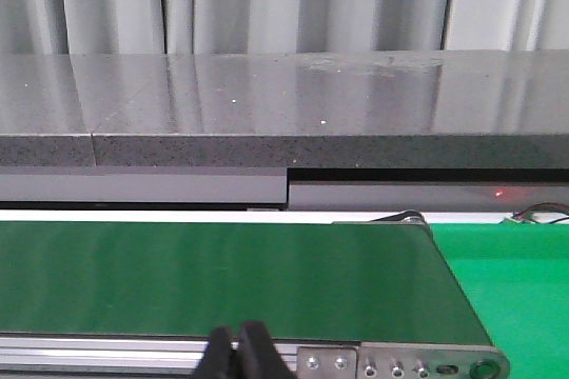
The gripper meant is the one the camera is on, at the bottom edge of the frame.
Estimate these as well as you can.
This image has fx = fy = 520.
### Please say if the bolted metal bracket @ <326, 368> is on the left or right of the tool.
Looks like right.

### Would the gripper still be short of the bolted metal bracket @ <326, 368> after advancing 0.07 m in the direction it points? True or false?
true

